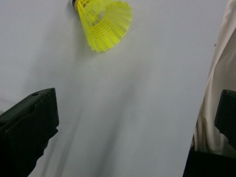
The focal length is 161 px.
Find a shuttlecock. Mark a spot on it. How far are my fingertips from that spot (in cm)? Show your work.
Where the fingertips would meet: pixel (136, 91), depth ≈ 11.2 cm
Shuttlecock: pixel (103, 23), depth ≈ 21.1 cm
Forward = object depth - fingertip depth = 21.1 - 11.2 = 9.9 cm
Right of the fingertips ≈ -3.4 cm
Down from the fingertips ≈ -8.7 cm
Total distance = √(forward² + right² + down²) = √(9.9² + (-3.4)² + (-8.7)²) = 13.6 cm
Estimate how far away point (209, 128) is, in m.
0.230
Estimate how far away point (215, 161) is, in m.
0.226
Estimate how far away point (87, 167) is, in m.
0.198
